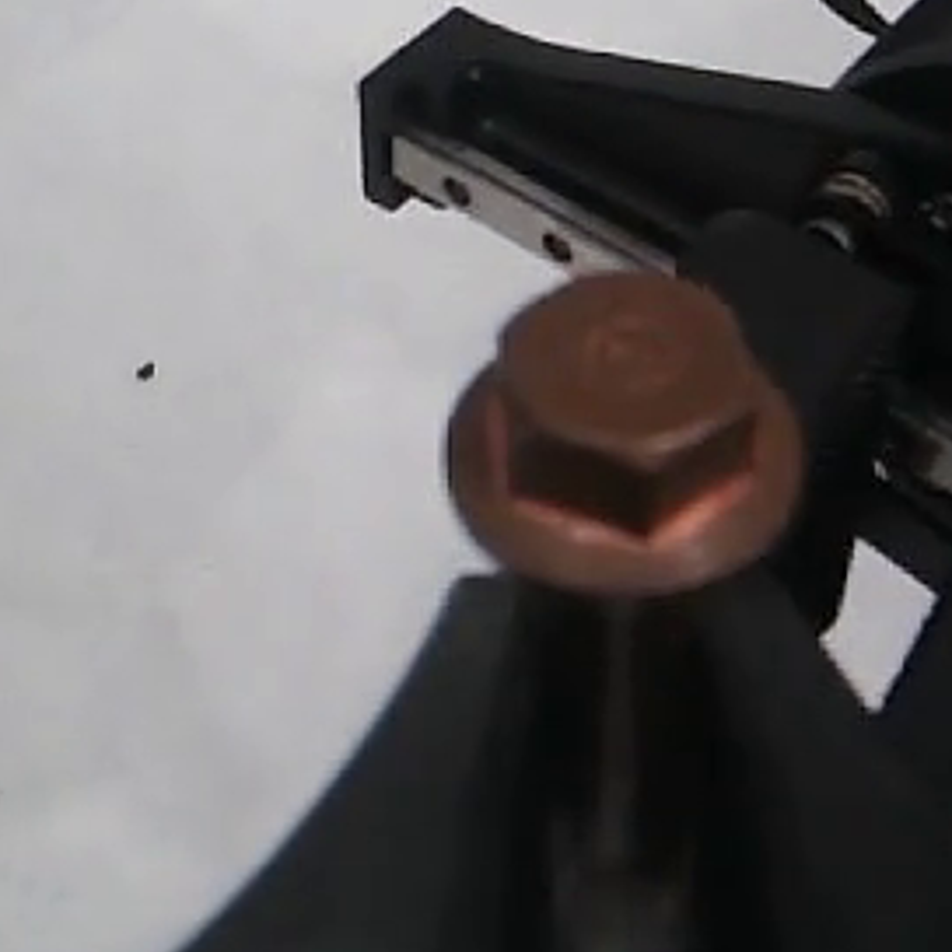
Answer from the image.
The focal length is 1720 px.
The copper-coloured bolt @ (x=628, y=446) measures 1.8 cm across.
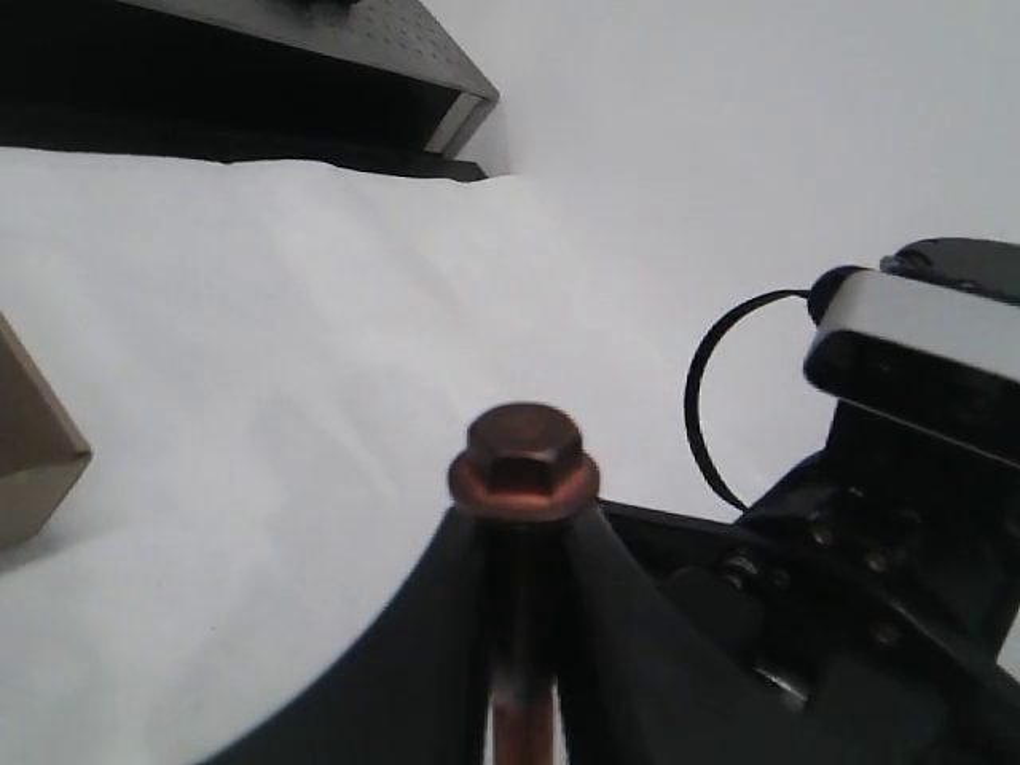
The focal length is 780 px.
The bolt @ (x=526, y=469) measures 1.8 cm across.
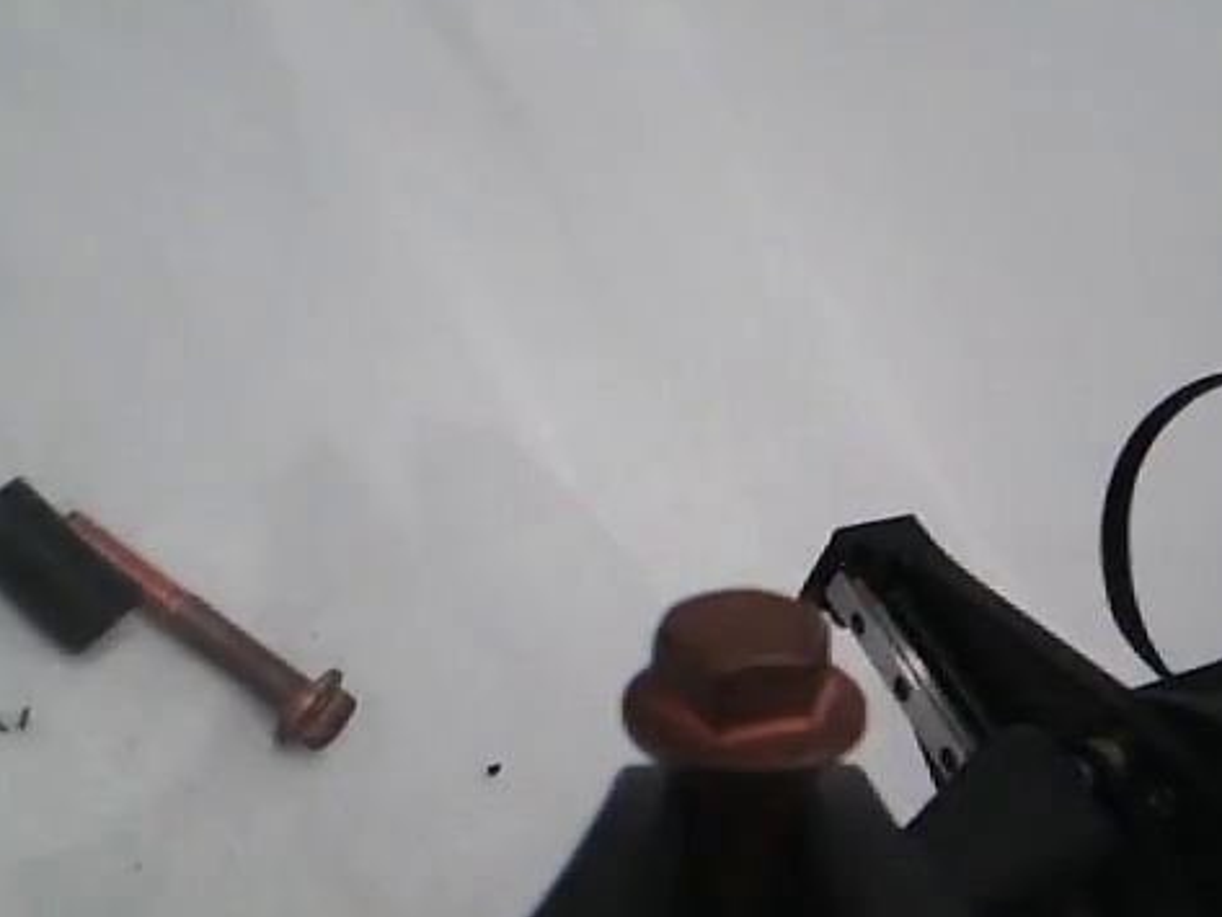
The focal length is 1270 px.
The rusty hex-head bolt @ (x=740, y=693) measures 1.9 cm across.
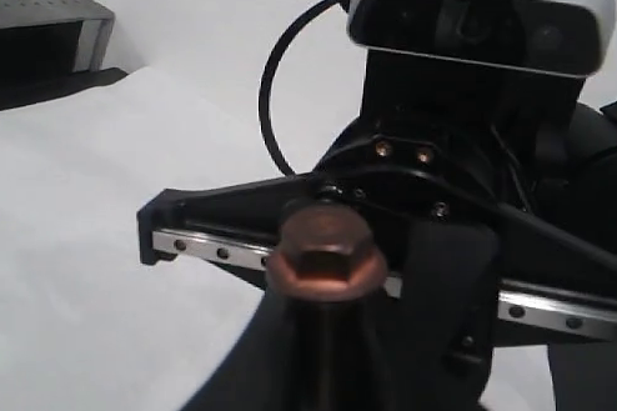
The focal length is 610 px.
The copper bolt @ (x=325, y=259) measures 1.9 cm across.
